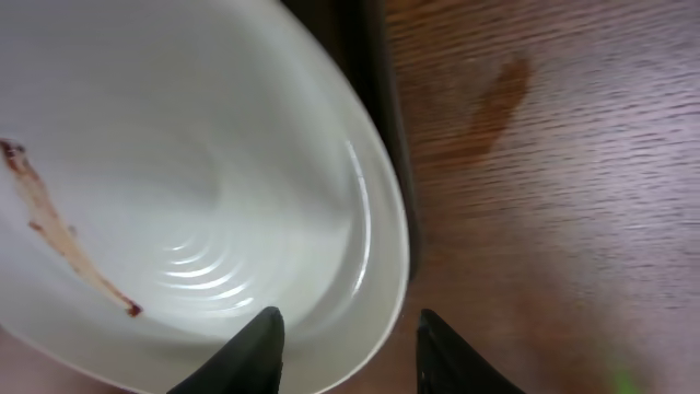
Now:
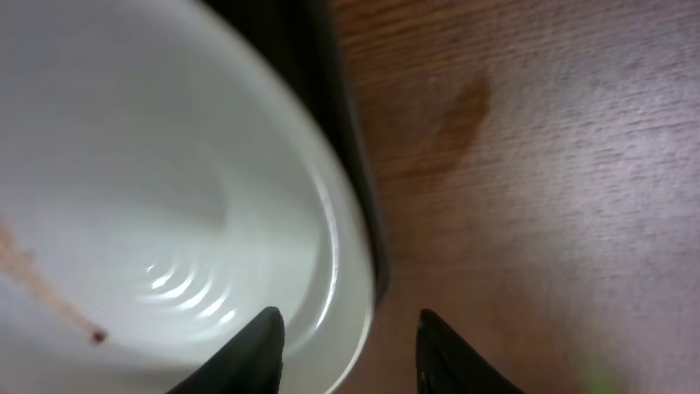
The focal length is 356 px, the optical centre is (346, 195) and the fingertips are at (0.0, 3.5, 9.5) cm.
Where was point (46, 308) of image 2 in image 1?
[88, 281]
